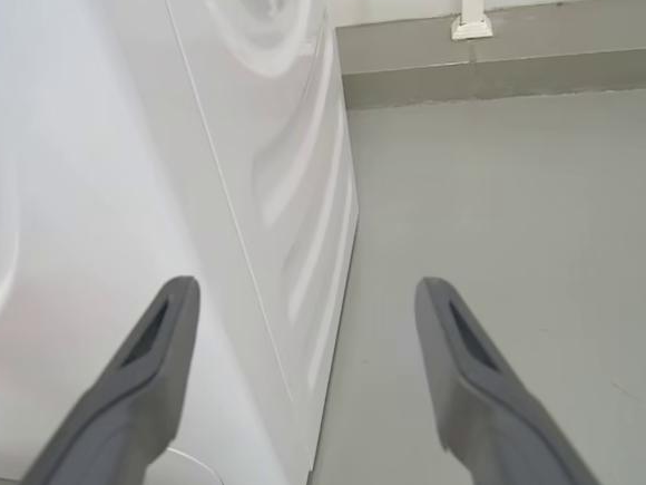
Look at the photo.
larger camera distance point column 588, row 347 or point column 240, row 131	point column 588, row 347
farther of point column 46, row 115 and point column 466, row 107	point column 466, row 107
point column 588, row 347 → point column 240, row 131 length	17.6 inches
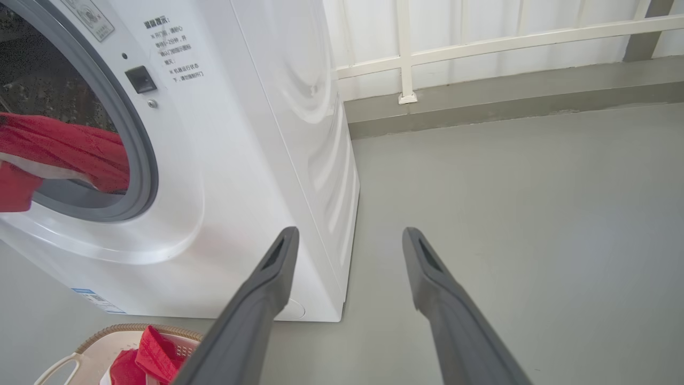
larger camera distance point column 474, row 165 or point column 363, row 123	point column 363, row 123
farther of point column 618, row 331 and point column 152, row 143	point column 618, row 331
point column 122, row 160 → point column 363, row 123 length	31.6 inches
